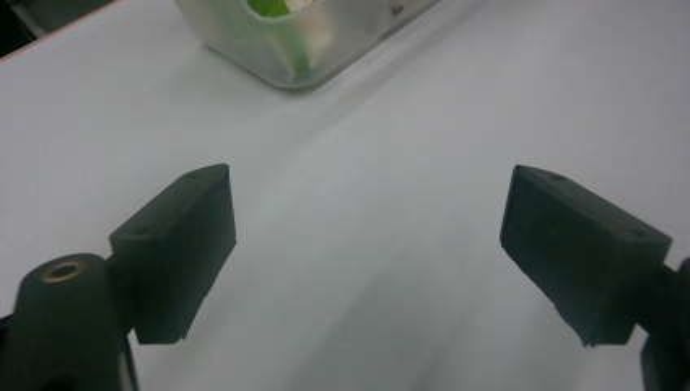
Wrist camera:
Point (381, 367) has a depth from the camera of 12.2 centimetres.
Point (285, 349) has a depth from the camera of 13.0 centimetres.
Point (443, 276) has a depth from the camera of 13.9 centimetres.
Point (200, 263) has a depth from the camera of 8.3 centimetres.
